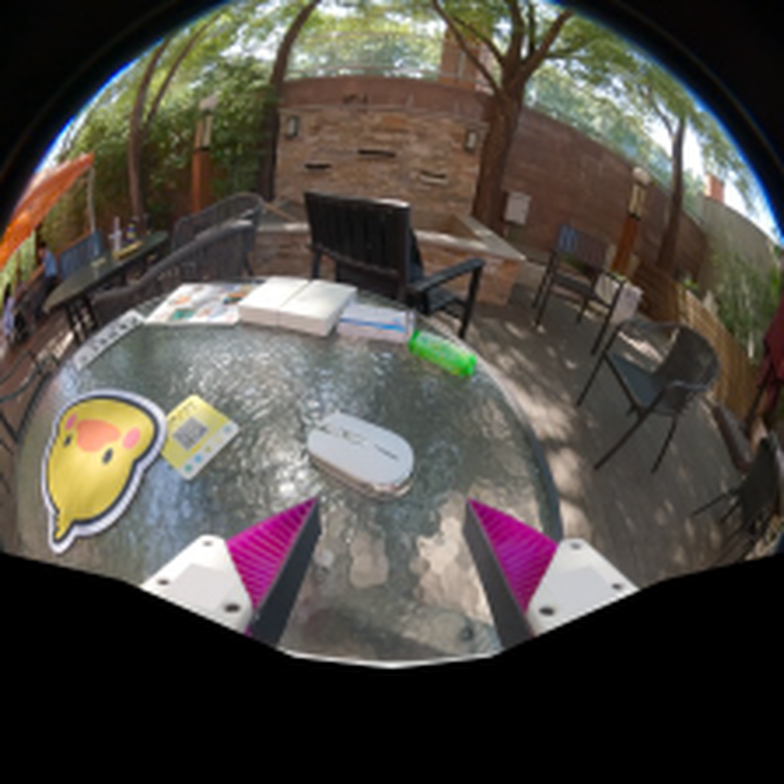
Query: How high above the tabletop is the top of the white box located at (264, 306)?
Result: 1.2 inches
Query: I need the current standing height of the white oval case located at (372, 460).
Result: 0.8 inches
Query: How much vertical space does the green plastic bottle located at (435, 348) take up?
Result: 0.8 inches
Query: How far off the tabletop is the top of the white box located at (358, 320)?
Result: 0.7 inches
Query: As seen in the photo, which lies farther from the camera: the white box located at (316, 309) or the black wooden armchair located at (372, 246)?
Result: the black wooden armchair
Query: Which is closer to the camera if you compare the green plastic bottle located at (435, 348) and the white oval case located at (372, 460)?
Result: the white oval case
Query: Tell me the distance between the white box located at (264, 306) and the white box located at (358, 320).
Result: 5.6 inches
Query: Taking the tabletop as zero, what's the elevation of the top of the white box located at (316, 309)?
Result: 1.1 inches
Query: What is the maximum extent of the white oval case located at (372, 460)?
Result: 3.5 inches
